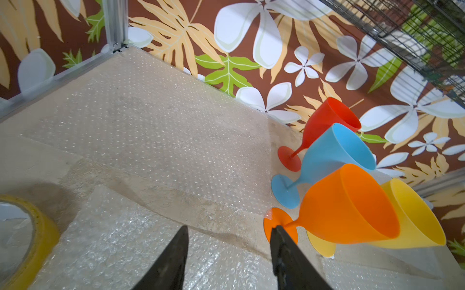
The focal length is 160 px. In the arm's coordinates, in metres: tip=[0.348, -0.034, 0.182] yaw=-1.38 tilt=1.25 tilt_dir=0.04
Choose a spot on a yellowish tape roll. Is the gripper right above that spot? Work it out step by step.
Yellowish tape roll: at (46, 236)
Spot straight below the gripper: (176, 272)
Gap right in the image: about -0.132 m
Gap up in the image: about 0.015 m
Image right, in the arm's axes = (cos(yaw), sin(yaw)) = (cos(-1.38), sin(-1.38)) = (0.190, -0.982)
Image up, in the arm's axes = (-sin(yaw), cos(yaw)) = (0.982, 0.190)
Move = gap right * image right + gap up * image up = -0.132 * (0.190, -0.982) + 0.015 * (0.982, 0.190) = (-0.010, 0.132) m
New position = tip + move = (0.348, -0.034) + (-0.010, 0.132) = (0.338, 0.098) m
Length of the move = sqrt((-0.010)^2 + 0.132^2) = 0.132 m
Lined up (within 0.02 m)? 0.132 >= 0.02, so no
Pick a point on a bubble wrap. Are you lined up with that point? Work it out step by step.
Bubble wrap: at (144, 120)
Spot straight below the gripper: (176, 272)
Gap right in the image: about -0.113 m
Gap up in the image: about 0.217 m
Image right, in the arm's axes = (cos(yaw), sin(yaw)) = (cos(-1.38), sin(-1.38)) = (0.190, -0.982)
Image up, in the arm's axes = (-sin(yaw), cos(yaw)) = (0.982, 0.190)
Move = gap right * image right + gap up * image up = -0.113 * (0.190, -0.982) + 0.217 * (0.982, 0.190) = (0.192, 0.152) m
New position = tip + move = (0.348, -0.034) + (0.192, 0.152) = (0.540, 0.118) m
Length of the move = sqrt(0.192^2 + 0.152^2) = 0.245 m
Lined up (within 0.02 m)? 0.245 >= 0.02, so no
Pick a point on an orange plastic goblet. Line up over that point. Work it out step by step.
Orange plastic goblet: at (346, 213)
Spot straight below the gripper: (176, 272)
Gap right in the image: about 0.145 m
Gap up in the image: about 0.041 m
Image right, in the arm's axes = (cos(yaw), sin(yaw)) = (cos(-1.38), sin(-1.38)) = (0.190, -0.982)
Image up, in the arm's axes = (-sin(yaw), cos(yaw)) = (0.982, 0.190)
Move = gap right * image right + gap up * image up = 0.145 * (0.190, -0.982) + 0.041 * (0.982, 0.190) = (0.068, -0.135) m
New position = tip + move = (0.348, -0.034) + (0.068, -0.135) = (0.416, -0.169) m
Length of the move = sqrt(0.068^2 + (-0.135)^2) = 0.151 m
Already lined up (within 0.02 m)? 0.151 >= 0.02, so no
